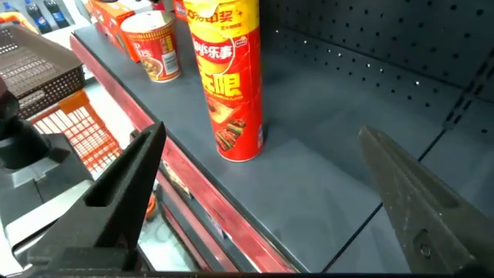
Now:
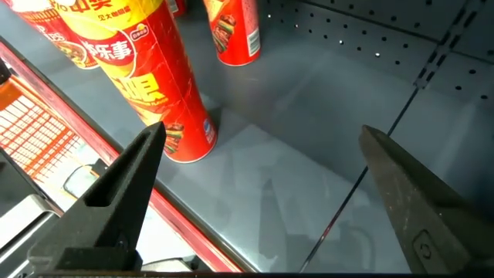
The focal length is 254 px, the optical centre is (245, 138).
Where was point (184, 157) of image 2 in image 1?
[235, 155]
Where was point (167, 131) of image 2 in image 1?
[232, 126]
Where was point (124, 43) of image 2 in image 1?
[229, 47]
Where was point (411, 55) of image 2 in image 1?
[440, 99]
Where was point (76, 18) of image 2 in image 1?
[204, 26]
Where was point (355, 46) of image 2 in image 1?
[389, 89]
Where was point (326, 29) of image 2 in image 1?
[365, 73]
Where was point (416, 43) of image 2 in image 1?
[444, 89]
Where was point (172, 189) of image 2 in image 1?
[221, 181]
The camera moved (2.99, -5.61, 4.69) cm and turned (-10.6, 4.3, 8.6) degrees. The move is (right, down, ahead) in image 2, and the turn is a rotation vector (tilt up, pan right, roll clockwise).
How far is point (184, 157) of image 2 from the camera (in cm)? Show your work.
In image 1: (235, 155)
Lens distortion: small
Without the rotation = (235, 155) rotated by (10.6, -4.3, -8.6) degrees = (215, 111)
Shift in y = 111 - 157 = -46 px
Pixels from centre = 111 - 138 = -27 px
Depth = (focal length * move down - pixels from centre * move ahead) / shift = (254 * (-5.61) - (-27) * 4.69) / (-46) = (-1424.94 - (-126.63)) / (-46) = -1298.31 / (-46) = 28.2 cm
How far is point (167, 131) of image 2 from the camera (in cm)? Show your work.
In image 1: (232, 126)
Lens distortion: small
Without the rotation = (232, 126) rotated by (10.6, -4.3, -8.6) degrees = (207, 81)
Shift in y = 81 - 131 = -50 px
Pixels from centre = 81 - 138 = -57 px
Depth = (focal length * move down - pixels from centre * move ahead) / shift = (254 * (-5.61) - (-57) * 4.69) / (-50) = (-1424.94 - (-267.33)) / (-50) = -1157.61 / (-50) = 23.2 cm
